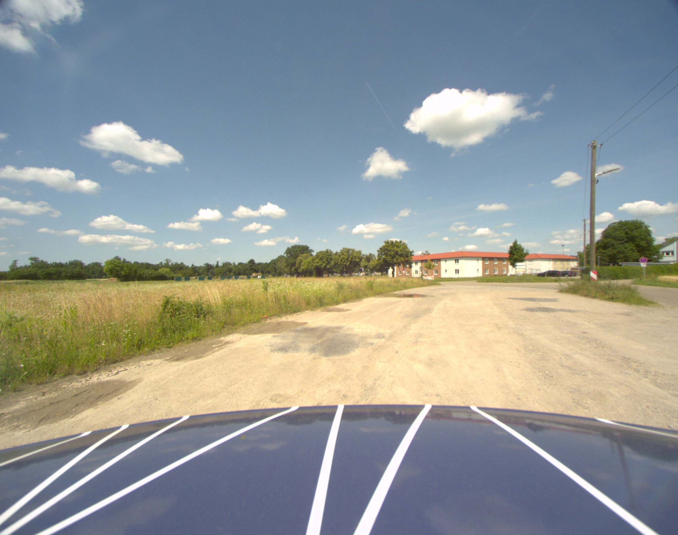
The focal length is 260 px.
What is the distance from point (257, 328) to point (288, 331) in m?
1.05

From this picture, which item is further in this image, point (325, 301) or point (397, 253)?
point (397, 253)

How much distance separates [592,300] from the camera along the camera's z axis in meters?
12.0

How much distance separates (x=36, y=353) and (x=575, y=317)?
13958 mm

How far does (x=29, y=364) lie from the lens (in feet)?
14.0

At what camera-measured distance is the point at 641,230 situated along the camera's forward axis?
69.1 metres

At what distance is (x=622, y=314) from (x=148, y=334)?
1475 cm

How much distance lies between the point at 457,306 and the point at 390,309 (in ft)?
10.9

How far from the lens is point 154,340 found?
6094 mm

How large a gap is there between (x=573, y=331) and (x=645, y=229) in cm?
9916

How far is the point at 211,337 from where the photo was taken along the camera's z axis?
23.4ft

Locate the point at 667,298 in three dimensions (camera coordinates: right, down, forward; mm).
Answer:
(15395, 1434, 11851)

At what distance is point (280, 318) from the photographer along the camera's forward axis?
988 centimetres

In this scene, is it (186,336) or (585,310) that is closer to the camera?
(186,336)

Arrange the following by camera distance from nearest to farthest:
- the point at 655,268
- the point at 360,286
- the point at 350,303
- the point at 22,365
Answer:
the point at 22,365
the point at 350,303
the point at 360,286
the point at 655,268

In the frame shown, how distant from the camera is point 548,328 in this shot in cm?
716

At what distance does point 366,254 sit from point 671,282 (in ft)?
179

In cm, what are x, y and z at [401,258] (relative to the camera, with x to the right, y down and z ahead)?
(1414, -207, 5832)

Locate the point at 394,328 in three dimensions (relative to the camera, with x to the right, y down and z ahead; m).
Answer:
(1.73, 1.90, 7.87)

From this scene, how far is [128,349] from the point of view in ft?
18.0

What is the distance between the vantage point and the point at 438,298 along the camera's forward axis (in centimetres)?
1680

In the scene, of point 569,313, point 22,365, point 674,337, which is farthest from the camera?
point 569,313

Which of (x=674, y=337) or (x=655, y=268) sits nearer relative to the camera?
(x=674, y=337)
